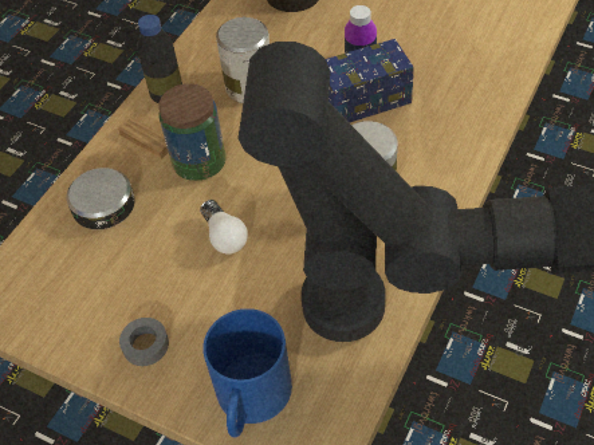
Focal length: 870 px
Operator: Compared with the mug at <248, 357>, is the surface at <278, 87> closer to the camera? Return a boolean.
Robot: true
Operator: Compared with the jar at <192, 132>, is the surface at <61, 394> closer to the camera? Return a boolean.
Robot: false
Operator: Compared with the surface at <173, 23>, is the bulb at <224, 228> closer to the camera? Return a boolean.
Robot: true
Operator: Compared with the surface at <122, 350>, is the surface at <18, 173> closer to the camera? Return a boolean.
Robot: false
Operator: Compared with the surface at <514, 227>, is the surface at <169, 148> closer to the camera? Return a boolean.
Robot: false
